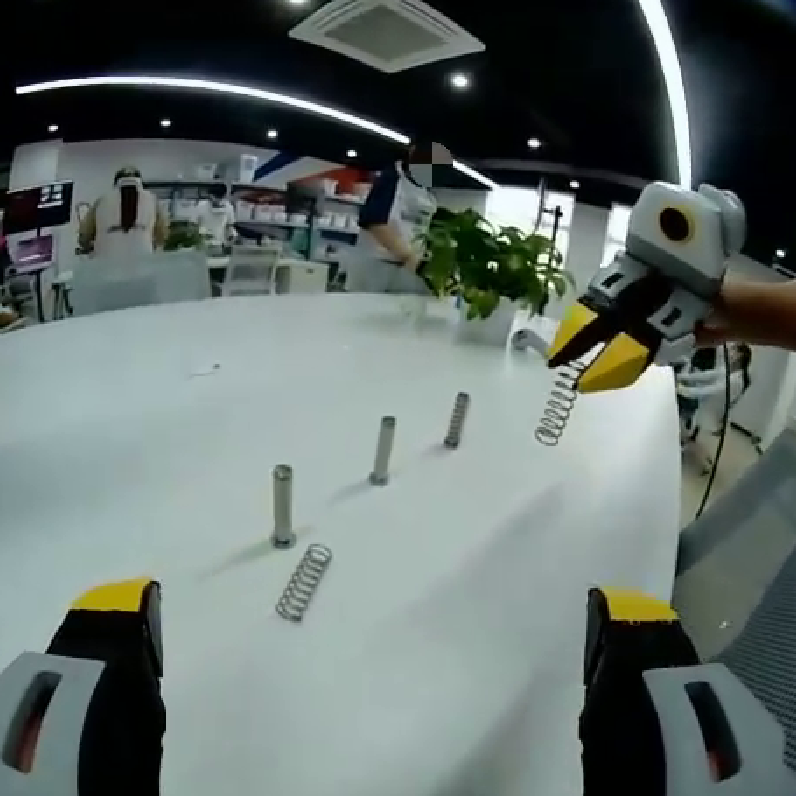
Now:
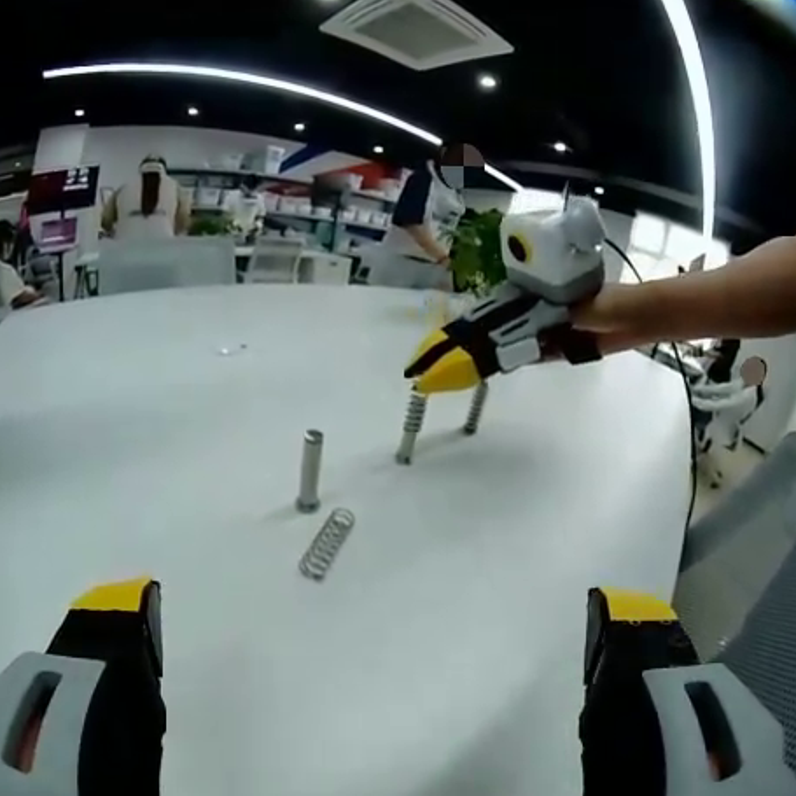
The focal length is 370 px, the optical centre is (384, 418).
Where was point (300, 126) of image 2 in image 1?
[272, 134]
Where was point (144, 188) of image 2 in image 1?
[123, 202]
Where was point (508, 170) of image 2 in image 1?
[480, 168]
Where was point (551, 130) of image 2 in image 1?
[525, 126]
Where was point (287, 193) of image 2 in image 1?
[262, 201]
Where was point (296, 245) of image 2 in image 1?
[273, 254]
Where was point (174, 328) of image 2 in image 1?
[149, 348]
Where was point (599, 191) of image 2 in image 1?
[574, 185]
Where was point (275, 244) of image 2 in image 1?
[252, 253]
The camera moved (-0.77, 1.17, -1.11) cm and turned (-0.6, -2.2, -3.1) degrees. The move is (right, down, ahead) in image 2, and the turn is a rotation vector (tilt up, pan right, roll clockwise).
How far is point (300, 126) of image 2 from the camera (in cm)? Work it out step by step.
In image 1: (272, 134)
Lens distortion: too large to triangulate
Depth ≈ 382.5 cm
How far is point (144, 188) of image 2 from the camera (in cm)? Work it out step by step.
In image 1: (123, 202)
Lens distortion: too large to triangulate
Depth ≈ 148.9 cm
